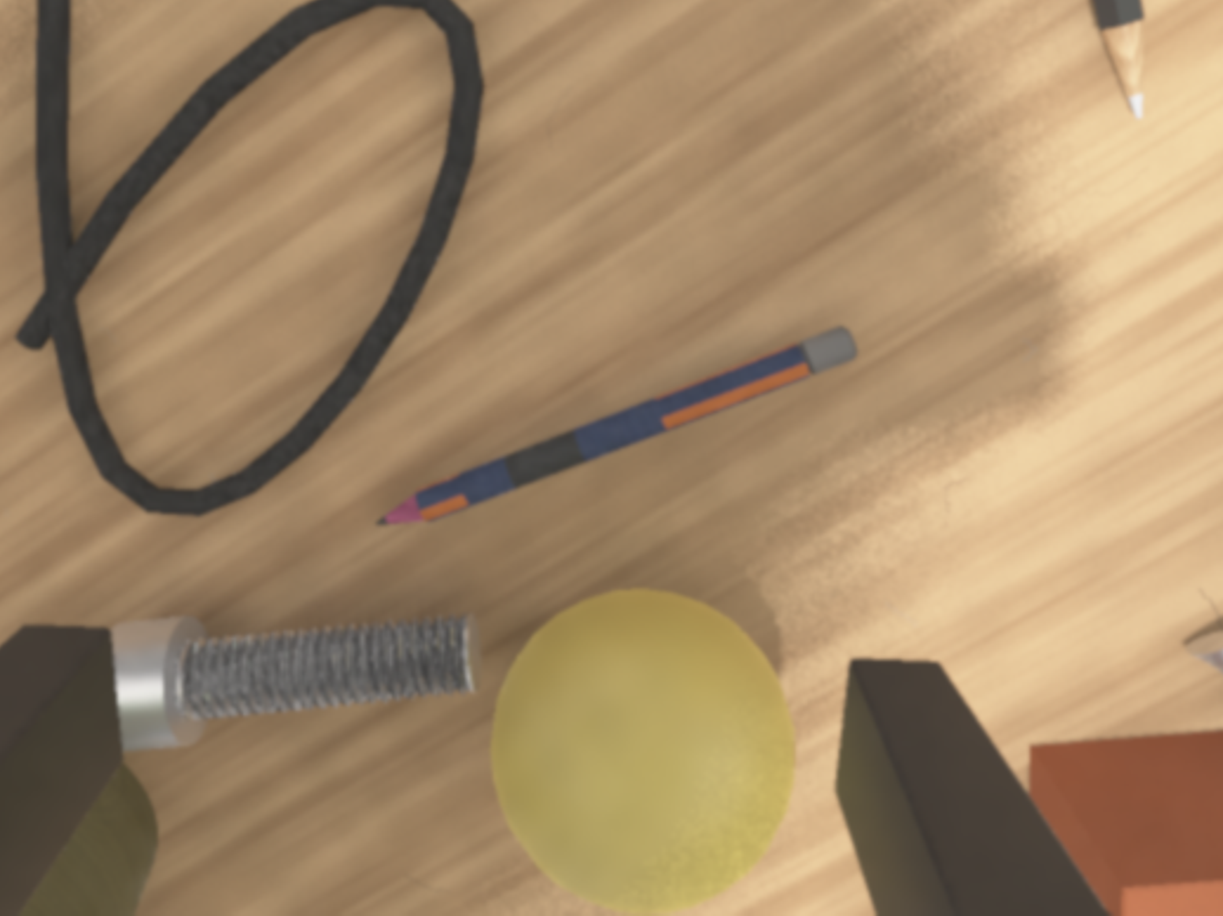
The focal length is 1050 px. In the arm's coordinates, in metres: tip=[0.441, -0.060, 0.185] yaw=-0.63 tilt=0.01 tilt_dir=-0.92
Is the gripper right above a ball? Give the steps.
Ball: at (643, 751)
Going straight down, the gripper lands at: (524, 415)
Gap right in the picture ≈ 0.023 m
Gap up in the picture ≈ -0.039 m
Picture right, in the arm's axes = (cos(yaw), sin(yaw)) = (cos(-0.63), sin(-0.63)) = (0.808, -0.589)
Picture up, in the arm's axes = (-sin(yaw), cos(yaw)) = (0.589, 0.808)
Move = gap right × picture right + gap up × picture up = 0.023 × (0.808, -0.589) + (-0.039) × (0.589, 0.808) = (-0.004, -0.045) m
Target = tip + move = (0.441, -0.060) + (-0.004, -0.045) = (0.437, -0.105) m
Length of the move = √((-0.004)² + (-0.045)²) = 0.045 m
Lined up (within 0.02 m)? 0.045 ≥ 0.02, so no
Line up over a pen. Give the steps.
Pen: at (629, 426)
Going straight down, the gripper lands at: (524, 415)
Gap right in the picture ≈ 0.020 m
Gap up in the picture ≈ 0.001 m
Picture right, in the arm's axes = (cos(yaw), sin(yaw)) = (cos(-0.63), sin(-0.63)) = (0.808, -0.589)
Picture up, in the arm's axes = (-sin(yaw), cos(yaw)) = (0.589, 0.808)
Move = gap right × picture right + gap up × picture up = 0.020 × (0.808, -0.589) + 0.001 × (0.589, 0.808) = (0.017, -0.011) m
Target = tip + move = (0.441, -0.060) + (0.017, -0.011) = (0.458, -0.071) m
Length of the move = √(0.017² + (-0.011)²) = 0.02025 m
Lined up before moving (within 0.02 m)? 0.02025 ≥ 0.02, so no
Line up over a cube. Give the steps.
Cube: at (1181, 827)
Going straight down, the gripper lands at: (524, 415)
Gap right in the picture ≈ 0.128 m
Gap up in the picture ≈ -0.069 m
Picture right, in the arm's axes = (cos(yaw), sin(yaw)) = (cos(-0.63), sin(-0.63)) = (0.808, -0.589)
Picture up, in the arm's axes = (-sin(yaw), cos(yaw)) = (0.589, 0.808)
Move = gap right × picture right + gap up × picture up = 0.128 × (0.808, -0.589) + (-0.069) × (0.589, 0.808) = (0.063, -0.131) m
Target = tip + move = (0.441, -0.060) + (0.063, -0.131) = (0.504, -0.191) m
Length of the move = √(0.063² + (-0.131)²) = 0.145 m
Lined up before moving (within 0.02 m)? 0.145 ≥ 0.02, so no
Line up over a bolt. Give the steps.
Bolt: at (279, 671)
Going straight down, the gripper lands at: (524, 415)
Gap right in the picture ≈ -0.045 m
Gap up in the picture ≈ -0.047 m
Picture right, in the arm's axes = (cos(yaw), sin(yaw)) = (cos(-0.63), sin(-0.63)) = (0.808, -0.589)
Picture up, in the arm's axes = (-sin(yaw), cos(yaw)) = (0.589, 0.808)
Move = gap right × picture right + gap up × picture up = -0.045 × (0.808, -0.589) + (-0.047) × (0.589, 0.808) = (-0.064, -0.011) m
Target = tip + move = (0.441, -0.060) + (-0.064, -0.011) = (0.377, -0.071) m
Length of the move = √((-0.064)² + (-0.011)²) = 0.065 m
Lined up before moving (within 0.02 m)? 0.065 ≥ 0.02, so no
